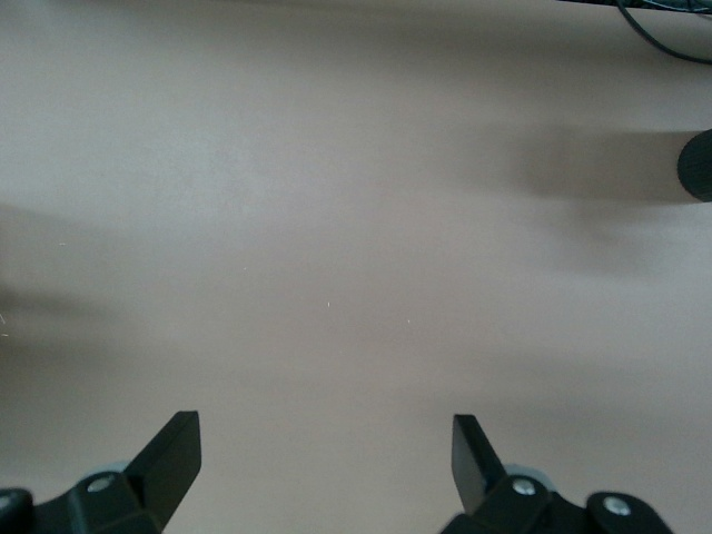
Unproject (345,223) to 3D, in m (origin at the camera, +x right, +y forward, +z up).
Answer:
(-0.019, 0.608, 0.064)

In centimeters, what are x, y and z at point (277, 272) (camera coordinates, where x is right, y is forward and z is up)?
(-11.6, 61.8, -0.5)

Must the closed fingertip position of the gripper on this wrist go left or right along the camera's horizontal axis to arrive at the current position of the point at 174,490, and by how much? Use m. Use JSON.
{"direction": "left", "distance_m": 0.045}

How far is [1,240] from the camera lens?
0.642 metres

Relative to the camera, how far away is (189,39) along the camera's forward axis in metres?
0.606

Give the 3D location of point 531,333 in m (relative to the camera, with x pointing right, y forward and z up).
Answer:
(0.241, 0.600, -0.090)

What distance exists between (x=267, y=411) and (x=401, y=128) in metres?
0.449

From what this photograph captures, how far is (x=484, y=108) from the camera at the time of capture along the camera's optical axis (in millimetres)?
586

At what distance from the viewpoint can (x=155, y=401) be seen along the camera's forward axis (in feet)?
2.107

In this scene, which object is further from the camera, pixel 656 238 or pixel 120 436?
pixel 120 436

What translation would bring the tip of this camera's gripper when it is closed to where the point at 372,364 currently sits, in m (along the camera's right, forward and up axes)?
(0.030, 0.454, -0.077)

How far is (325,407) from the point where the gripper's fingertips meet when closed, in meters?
0.485

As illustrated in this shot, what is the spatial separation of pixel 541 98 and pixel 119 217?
621mm

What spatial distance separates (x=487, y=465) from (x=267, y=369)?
1.798 feet

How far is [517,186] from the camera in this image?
58.9 centimetres

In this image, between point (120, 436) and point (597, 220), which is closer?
point (597, 220)

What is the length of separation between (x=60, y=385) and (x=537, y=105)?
31.80 inches

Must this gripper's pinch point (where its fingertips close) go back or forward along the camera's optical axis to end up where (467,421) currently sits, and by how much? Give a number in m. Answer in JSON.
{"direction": "back", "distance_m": 0.025}

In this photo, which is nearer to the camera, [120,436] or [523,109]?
[523,109]

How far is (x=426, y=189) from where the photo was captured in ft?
1.960

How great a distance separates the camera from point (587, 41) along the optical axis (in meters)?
0.572

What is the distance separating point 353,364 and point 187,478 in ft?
1.596

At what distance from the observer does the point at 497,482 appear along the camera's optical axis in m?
0.112

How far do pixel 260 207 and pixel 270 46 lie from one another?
22.6 cm

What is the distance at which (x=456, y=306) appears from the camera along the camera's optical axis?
1.984ft

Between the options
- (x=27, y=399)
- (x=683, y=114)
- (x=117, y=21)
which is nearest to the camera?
(x=683, y=114)

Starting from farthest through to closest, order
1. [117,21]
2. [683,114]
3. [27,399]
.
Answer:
[27,399], [117,21], [683,114]
